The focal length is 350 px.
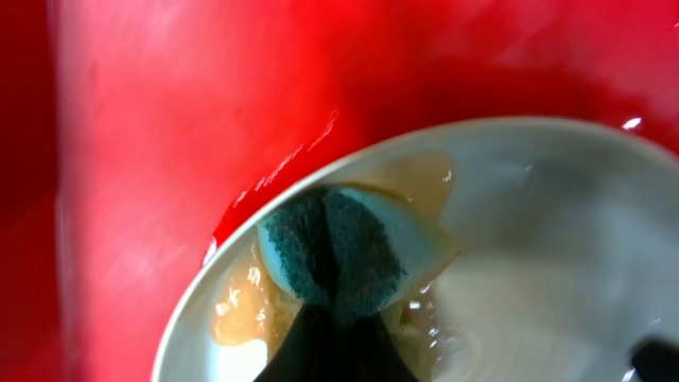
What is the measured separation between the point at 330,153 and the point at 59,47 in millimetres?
68

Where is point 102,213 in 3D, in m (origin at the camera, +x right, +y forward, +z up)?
(-0.066, 0.095, -0.006)

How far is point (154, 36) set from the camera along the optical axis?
81 mm

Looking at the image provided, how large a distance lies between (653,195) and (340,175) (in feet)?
0.309

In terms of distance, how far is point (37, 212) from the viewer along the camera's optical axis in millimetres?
91

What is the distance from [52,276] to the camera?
3.89 inches

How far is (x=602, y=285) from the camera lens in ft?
0.394

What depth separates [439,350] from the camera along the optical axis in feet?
0.406

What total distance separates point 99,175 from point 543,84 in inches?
4.90

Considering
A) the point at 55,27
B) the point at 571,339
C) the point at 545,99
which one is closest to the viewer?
the point at 55,27

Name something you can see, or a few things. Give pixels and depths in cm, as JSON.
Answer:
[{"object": "green sponge", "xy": [334, 255], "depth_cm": 8.9}]

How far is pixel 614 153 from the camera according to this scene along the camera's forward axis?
0.098 metres

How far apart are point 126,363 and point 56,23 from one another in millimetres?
103

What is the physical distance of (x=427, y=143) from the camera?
0.094 meters

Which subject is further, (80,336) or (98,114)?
(80,336)

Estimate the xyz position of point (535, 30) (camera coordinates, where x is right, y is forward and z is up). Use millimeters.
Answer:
(52, 91, 43)

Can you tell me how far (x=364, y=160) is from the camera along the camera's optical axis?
0.096 metres
